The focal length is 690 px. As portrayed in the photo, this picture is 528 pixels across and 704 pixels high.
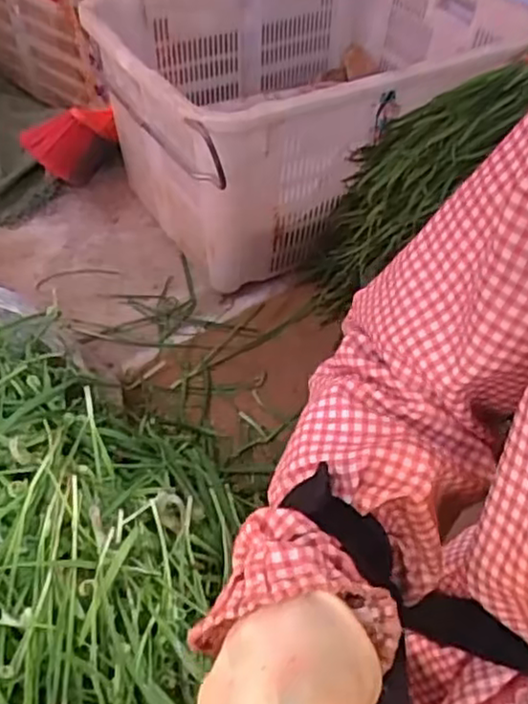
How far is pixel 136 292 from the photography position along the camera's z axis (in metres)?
1.26

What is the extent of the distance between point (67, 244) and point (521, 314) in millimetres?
1213

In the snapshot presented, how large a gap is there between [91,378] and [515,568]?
72.9 centimetres

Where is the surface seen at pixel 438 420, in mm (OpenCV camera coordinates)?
(84, 33, 334)

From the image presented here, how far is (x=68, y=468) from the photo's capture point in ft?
2.19

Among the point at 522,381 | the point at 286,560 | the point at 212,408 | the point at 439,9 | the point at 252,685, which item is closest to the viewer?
the point at 252,685

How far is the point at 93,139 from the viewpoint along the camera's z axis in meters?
1.40

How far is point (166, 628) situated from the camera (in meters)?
0.57

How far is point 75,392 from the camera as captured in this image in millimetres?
884

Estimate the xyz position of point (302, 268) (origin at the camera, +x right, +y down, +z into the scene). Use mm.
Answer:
(70, -152, 1246)

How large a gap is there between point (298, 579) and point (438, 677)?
0.18 m

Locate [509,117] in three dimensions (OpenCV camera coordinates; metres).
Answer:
(0.375, -0.359, 1.044)

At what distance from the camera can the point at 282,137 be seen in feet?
3.23

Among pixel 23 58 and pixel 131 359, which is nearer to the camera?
pixel 131 359

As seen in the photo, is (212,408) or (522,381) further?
(212,408)

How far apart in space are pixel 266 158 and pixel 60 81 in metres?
0.95

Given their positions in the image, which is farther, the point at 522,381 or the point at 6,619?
the point at 6,619

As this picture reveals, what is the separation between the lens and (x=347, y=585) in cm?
25.3

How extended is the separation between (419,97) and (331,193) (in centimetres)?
20.5

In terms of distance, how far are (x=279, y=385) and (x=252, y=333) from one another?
135 millimetres

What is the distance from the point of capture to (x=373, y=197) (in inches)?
41.85

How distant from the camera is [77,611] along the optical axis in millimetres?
568

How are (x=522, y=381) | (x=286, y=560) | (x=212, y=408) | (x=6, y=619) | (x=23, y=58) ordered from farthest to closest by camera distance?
(x=23, y=58) → (x=212, y=408) → (x=6, y=619) → (x=522, y=381) → (x=286, y=560)
